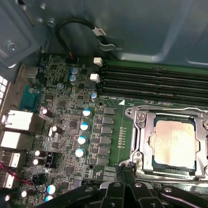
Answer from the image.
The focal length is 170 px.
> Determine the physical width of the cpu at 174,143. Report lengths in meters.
The estimated width of the cpu at 174,143 is 0.045 meters.
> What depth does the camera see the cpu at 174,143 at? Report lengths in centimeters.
The cpu at 174,143 sits 16.9 centimeters from the camera.
